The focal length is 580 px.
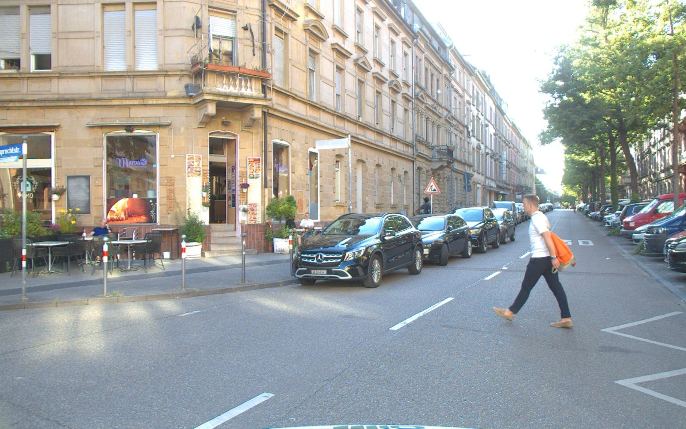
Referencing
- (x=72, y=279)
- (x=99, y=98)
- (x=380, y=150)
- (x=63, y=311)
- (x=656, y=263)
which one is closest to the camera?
(x=63, y=311)

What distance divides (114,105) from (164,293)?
9127 mm

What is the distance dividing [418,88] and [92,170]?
2562 centimetres

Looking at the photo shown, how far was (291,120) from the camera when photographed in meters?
21.3

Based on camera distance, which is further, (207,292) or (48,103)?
(48,103)

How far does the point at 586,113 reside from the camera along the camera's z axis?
2911cm

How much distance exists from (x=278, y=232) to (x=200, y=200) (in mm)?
2914

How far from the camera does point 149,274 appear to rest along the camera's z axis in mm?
14161

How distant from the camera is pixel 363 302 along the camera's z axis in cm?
995

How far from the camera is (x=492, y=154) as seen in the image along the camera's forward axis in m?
76.6

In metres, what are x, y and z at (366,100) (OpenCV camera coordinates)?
(0.94, -5.41, 29.57)

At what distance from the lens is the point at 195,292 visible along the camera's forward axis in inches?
450

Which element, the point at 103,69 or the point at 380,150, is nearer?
the point at 103,69

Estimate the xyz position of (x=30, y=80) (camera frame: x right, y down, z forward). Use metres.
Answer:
(-10.07, -3.93, 18.23)

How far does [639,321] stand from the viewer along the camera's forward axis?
26.6ft

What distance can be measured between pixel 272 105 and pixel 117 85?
5.01 m

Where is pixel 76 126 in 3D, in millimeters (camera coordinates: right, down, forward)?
(-8585, -2556, 18190)

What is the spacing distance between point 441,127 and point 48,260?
3667 centimetres

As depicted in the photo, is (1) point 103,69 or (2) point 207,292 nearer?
(2) point 207,292

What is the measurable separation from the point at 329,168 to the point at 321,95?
9.78 feet

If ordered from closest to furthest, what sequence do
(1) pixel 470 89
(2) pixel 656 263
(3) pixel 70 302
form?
(3) pixel 70 302, (2) pixel 656 263, (1) pixel 470 89

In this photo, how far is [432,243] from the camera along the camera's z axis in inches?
647

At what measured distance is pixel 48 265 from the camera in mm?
14181
